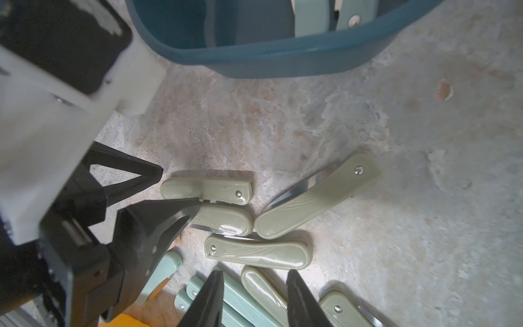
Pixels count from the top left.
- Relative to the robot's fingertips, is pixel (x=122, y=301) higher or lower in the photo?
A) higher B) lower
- B) lower
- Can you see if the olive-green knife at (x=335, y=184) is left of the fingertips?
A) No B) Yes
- A) No
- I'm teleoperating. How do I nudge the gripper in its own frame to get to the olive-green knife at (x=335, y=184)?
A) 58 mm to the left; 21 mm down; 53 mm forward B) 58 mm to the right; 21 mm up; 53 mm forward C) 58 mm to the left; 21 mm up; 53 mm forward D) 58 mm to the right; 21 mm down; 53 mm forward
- B) 58 mm to the right; 21 mm up; 53 mm forward
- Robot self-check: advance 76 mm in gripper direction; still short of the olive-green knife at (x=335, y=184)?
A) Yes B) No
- B) No
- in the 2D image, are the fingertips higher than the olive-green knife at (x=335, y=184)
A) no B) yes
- A) no
